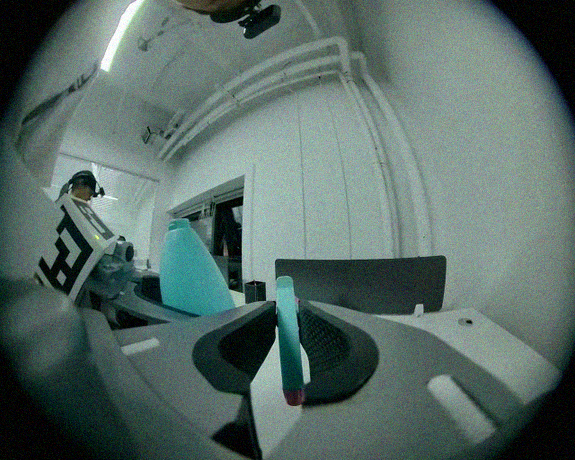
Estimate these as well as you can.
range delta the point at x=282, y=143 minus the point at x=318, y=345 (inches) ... 37.8
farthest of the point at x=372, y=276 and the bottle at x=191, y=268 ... point at x=372, y=276
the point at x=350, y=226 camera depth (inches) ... 31.0
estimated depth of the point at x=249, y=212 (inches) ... 42.6
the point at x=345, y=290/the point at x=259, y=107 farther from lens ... point at x=259, y=107
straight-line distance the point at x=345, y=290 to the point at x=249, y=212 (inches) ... 34.8
